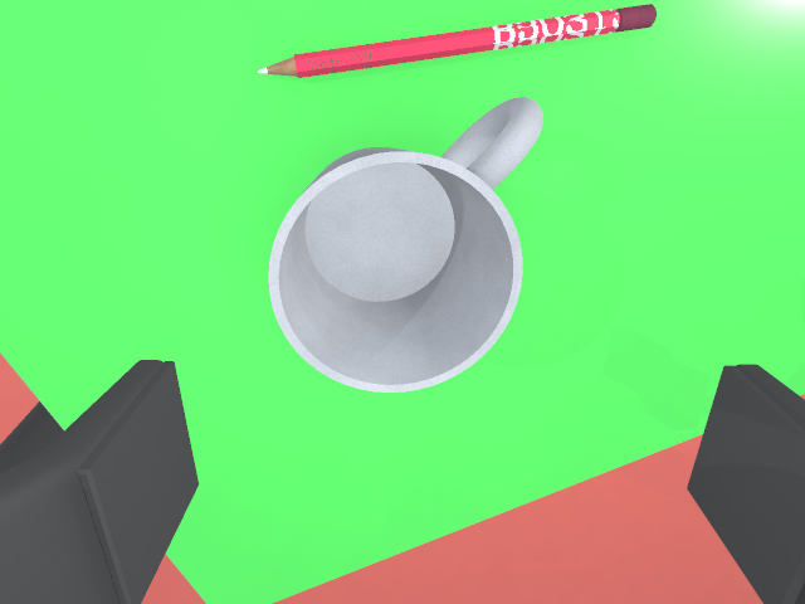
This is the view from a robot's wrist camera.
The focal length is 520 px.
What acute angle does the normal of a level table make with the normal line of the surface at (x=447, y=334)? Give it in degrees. roughly 85 degrees
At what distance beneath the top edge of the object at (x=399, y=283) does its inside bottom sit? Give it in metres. roughly 0.06 m
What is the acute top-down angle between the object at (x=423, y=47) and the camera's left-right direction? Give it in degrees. roughly 8 degrees
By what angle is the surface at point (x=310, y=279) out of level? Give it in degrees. roughly 85 degrees
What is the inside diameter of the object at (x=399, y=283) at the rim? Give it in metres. roughly 0.07 m
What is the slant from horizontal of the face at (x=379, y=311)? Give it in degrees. roughly 85 degrees
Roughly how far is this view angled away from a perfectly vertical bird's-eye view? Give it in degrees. roughly 24 degrees
